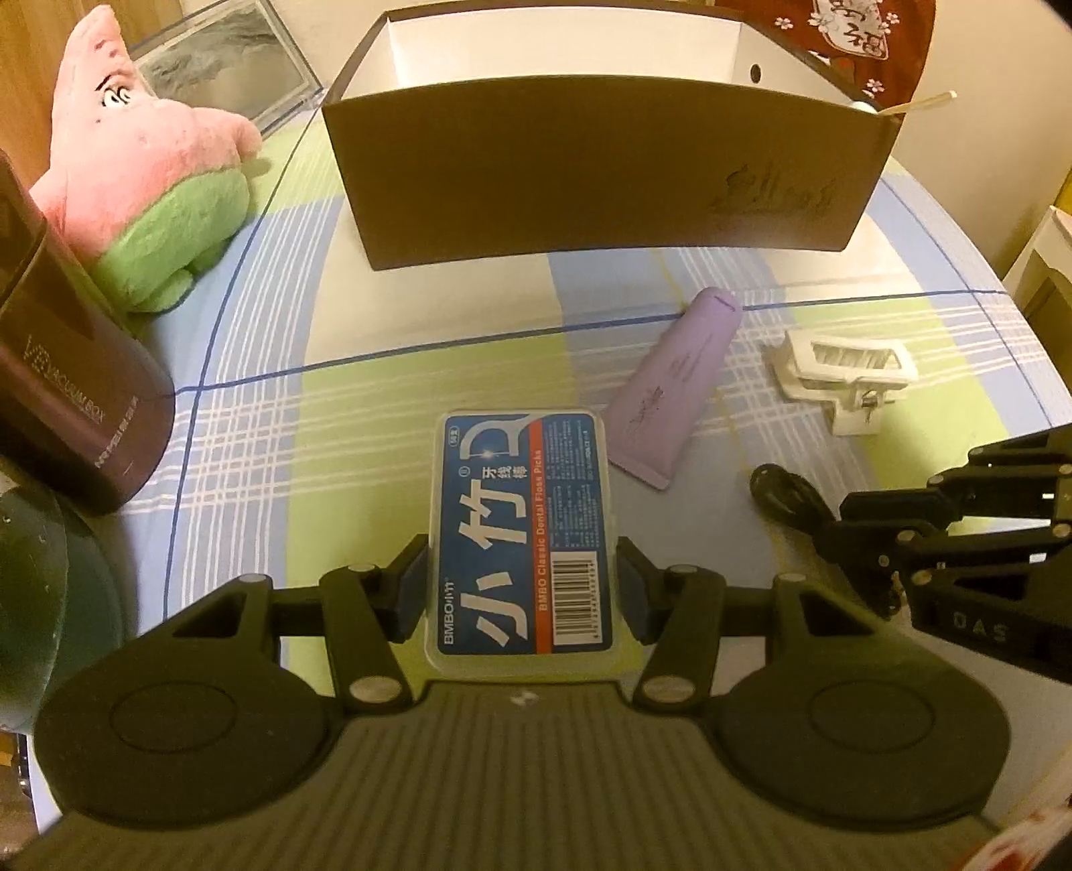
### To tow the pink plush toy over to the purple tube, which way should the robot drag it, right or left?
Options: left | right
right

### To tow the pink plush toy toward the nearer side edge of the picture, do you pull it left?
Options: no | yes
yes

